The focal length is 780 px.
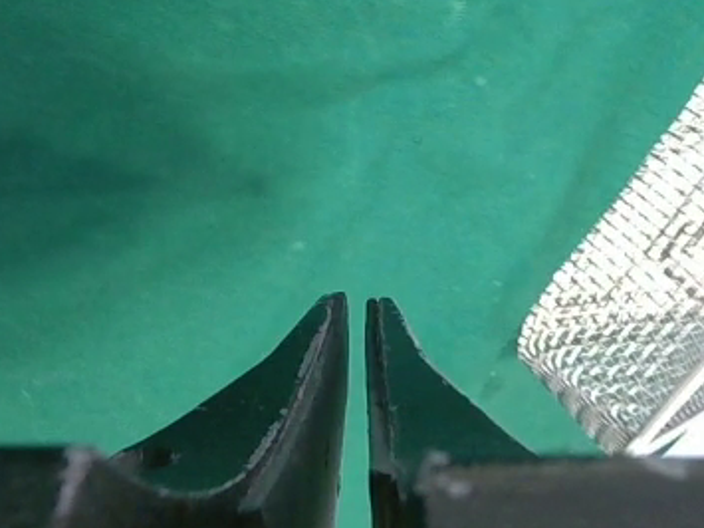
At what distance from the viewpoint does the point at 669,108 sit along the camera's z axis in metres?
0.26

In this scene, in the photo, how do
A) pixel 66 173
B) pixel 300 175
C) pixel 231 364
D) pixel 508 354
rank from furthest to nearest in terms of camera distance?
pixel 508 354
pixel 231 364
pixel 300 175
pixel 66 173

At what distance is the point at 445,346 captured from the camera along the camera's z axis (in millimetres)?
279

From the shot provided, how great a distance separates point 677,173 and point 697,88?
1.18 inches

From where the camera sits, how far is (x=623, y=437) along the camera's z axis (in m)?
0.27

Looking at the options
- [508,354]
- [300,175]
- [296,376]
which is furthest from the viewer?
[508,354]

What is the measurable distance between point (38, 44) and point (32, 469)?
0.289 ft

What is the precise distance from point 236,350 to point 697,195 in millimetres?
166

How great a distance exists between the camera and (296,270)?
0.19 m

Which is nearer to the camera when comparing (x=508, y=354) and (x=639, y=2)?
(x=639, y=2)

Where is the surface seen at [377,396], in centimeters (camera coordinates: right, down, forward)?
(0.3, 1.6, 9.5)

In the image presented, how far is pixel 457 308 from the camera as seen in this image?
26.3 centimetres

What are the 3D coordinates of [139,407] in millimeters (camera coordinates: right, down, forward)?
(-49, 33, 185)

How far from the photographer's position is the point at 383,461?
0.247ft

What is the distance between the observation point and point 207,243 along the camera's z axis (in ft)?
0.52

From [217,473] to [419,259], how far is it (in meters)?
0.16

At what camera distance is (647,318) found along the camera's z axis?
0.27 meters

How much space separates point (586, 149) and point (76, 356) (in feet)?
0.53

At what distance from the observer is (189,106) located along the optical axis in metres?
0.13

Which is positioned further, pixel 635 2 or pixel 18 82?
pixel 635 2

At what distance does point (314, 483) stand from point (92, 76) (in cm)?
6.7

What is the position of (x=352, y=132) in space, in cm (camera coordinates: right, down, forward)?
(0.0, -2.8, 16.3)

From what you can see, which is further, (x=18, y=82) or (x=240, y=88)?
(x=240, y=88)
